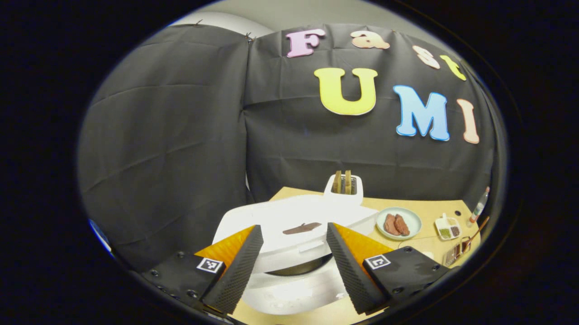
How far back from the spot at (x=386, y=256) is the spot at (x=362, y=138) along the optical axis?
Roughly 591mm.

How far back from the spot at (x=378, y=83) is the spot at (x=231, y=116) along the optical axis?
Roughly 349mm.

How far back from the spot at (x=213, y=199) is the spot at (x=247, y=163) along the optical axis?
Roughly 209mm.

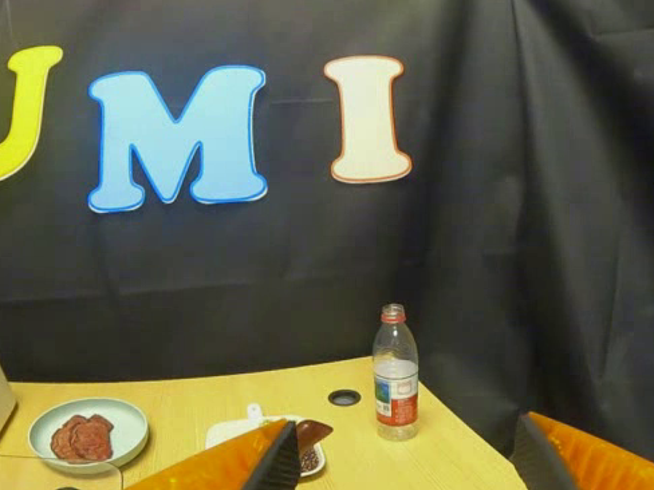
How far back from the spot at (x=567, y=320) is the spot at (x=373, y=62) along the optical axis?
Roughly 144mm.

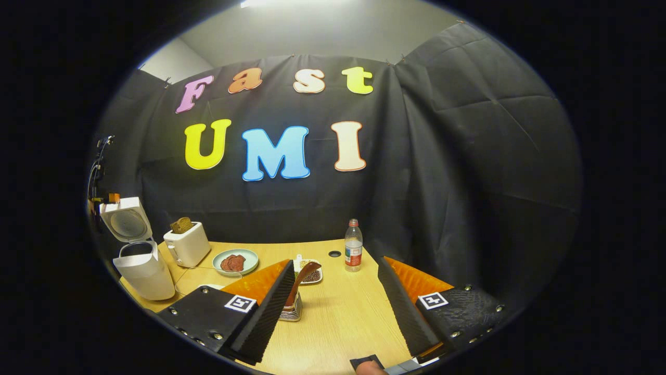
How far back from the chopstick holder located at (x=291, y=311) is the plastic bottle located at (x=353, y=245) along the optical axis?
Roughly 249mm.

